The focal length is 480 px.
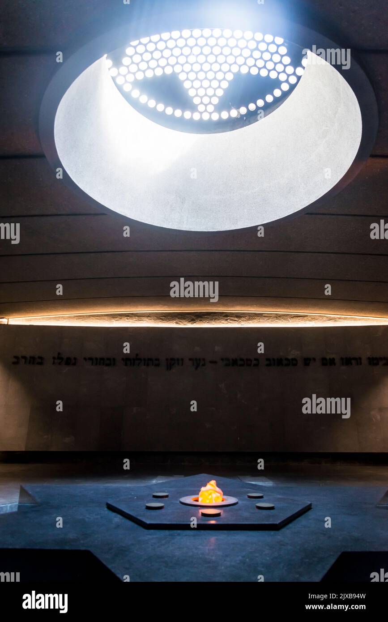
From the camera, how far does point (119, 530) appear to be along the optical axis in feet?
14.0

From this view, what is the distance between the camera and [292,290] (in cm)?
1267

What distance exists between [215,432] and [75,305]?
5322mm

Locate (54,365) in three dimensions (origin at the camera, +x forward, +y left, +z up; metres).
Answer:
(12.92, 3.77, -1.47)

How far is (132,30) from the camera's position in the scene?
4973mm

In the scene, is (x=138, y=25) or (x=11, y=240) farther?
(x=11, y=240)

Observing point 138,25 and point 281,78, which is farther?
point 281,78

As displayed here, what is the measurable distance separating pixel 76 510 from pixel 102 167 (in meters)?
5.51

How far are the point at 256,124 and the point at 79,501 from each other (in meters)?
6.64

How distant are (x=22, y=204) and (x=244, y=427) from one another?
25.3 feet

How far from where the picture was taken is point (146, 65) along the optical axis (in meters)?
6.75

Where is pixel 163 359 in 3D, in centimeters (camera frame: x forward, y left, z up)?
(1309, 83, -131)

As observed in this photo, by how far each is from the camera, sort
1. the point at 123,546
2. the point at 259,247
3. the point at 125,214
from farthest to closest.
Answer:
the point at 259,247 > the point at 125,214 > the point at 123,546

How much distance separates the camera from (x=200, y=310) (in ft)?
48.0

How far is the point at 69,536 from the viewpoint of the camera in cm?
402

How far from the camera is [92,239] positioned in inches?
390

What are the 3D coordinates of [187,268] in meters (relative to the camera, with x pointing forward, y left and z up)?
(11.39, 0.16, 1.01)

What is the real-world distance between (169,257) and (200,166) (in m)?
2.52

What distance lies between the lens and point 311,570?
331 centimetres

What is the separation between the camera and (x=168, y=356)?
13102mm

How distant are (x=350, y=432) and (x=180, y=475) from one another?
193 inches

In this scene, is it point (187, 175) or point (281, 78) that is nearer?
point (281, 78)

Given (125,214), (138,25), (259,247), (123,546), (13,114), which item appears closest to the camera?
(123,546)
